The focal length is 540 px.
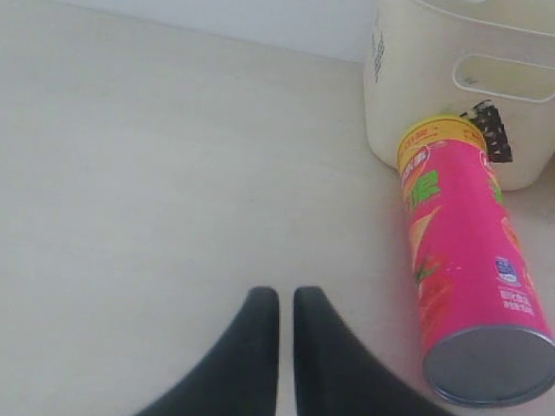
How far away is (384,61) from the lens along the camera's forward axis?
455mm

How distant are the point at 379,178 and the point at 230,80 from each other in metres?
0.203

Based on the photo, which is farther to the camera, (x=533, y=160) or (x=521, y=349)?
(x=533, y=160)

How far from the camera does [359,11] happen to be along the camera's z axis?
0.617 metres

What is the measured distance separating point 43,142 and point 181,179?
0.372ft

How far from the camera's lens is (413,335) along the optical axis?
33.7cm

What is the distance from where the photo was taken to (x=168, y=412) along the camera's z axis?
0.068m

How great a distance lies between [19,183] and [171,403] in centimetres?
36.7

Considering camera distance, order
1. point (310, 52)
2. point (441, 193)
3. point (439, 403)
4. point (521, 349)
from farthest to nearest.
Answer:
1. point (310, 52)
2. point (441, 193)
3. point (439, 403)
4. point (521, 349)

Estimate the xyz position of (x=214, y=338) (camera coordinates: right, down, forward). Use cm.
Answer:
(-3.6, 7.4, 31.4)

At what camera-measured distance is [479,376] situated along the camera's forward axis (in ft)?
0.951

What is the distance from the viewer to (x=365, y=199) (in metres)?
0.439

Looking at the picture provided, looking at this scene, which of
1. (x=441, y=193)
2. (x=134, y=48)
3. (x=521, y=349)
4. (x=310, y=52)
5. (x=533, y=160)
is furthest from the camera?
(x=310, y=52)

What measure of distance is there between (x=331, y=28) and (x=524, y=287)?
43.1 centimetres

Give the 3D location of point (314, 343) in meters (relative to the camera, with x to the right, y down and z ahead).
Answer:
(0.006, 0.022, 0.087)

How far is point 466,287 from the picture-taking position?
11.37 inches

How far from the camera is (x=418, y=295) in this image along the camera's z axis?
32.2 centimetres

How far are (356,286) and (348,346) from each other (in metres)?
0.281

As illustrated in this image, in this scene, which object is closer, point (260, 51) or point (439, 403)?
point (439, 403)

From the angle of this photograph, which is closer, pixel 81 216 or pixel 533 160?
pixel 81 216

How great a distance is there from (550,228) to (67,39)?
1.657 ft

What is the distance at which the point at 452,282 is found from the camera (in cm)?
29.7

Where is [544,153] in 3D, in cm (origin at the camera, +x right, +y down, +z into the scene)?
(22.1, -4.5, 44.9)
